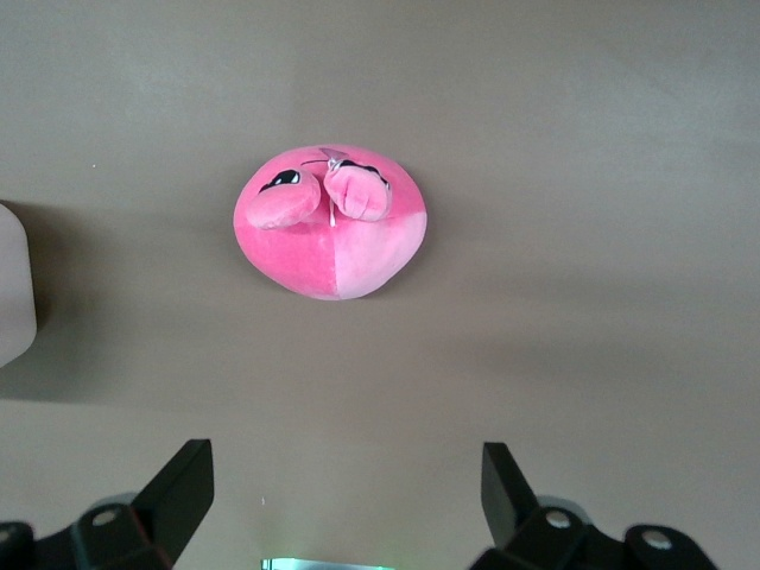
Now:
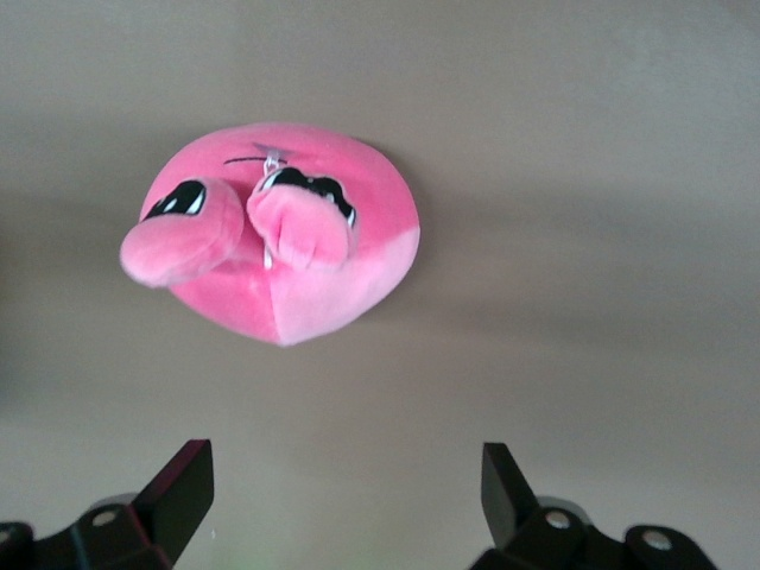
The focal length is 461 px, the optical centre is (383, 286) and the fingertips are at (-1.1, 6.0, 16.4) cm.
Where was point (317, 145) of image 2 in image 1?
[358, 153]
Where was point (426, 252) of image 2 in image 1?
[430, 240]
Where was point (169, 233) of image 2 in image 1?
[283, 192]
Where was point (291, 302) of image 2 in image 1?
[346, 252]
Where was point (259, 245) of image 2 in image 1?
[326, 211]
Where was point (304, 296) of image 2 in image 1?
[354, 248]
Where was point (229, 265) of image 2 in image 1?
[305, 226]
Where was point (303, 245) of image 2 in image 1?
[361, 198]
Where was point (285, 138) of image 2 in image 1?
[338, 148]
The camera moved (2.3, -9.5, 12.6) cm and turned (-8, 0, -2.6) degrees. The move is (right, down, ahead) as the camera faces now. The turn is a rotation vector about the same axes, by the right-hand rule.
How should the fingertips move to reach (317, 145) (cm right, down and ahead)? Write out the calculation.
Match in image 1: (358, 153)
Lens distortion: small
With the camera's turn undone = (358, 153) rotated by (8, 0, 2.6) degrees = (365, 79)
Shift in y = 79 - 145 = -66 px
Pixels from centre = 79 - 286 = -207 px
Depth = (focal length * move down - pixels from centre * move ahead) / shift = (461 * (-9.5) - (-207) * 12.6) / (-66) = (-4379.5 - (-2608.2)) / (-66) = -1771.3 / (-66) = 26.8 cm
Right of the camera = (x - centre x) * depth / focal length = (317 - 383) * 26.8 / 461 = -3.8 cm
Down from the camera = (y - centre y) * depth / focal length = (145 - 286) * 26.8 / 461 = -8.2 cm
Offset = (right, down, depth) - fingertips = (-3.8, -8.2, 26.8) - (-1.1, 6.0, 16.4) = (-2.7, -14.2, 10.4) cm
Between the fingers? no
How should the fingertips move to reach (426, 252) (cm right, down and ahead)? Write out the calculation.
Match in image 1: (430, 240)
Lens distortion: small
With the camera's turn undone = (430, 240) rotated by (8, 0, 2.6) degrees = (435, 176)
Shift in y = 176 - 252 = -76 px
Pixels from centre = 176 - 286 = -110 px
Depth = (focal length * move down - pixels from centre * move ahead) / shift = (461 * (-9.5) - (-110) * 12.6) / (-76) = (-4379.5 - (-1386)) / (-76) = -2993.5 / (-76) = 39.4 cm
Right of the camera = (x - centre x) * depth / focal length = (426 - 383) * 39.4 / 461 = 3.7 cm
Down from the camera = (y - centre y) * depth / focal length = (252 - 286) * 39.4 / 461 = -2.9 cm
Offset = (right, down, depth) - fingertips = (3.7, -2.9, 39.4) - (-1.1, 6.0, 16.4) = (4.8, -8.9, 23.0) cm
Between the fingers? no
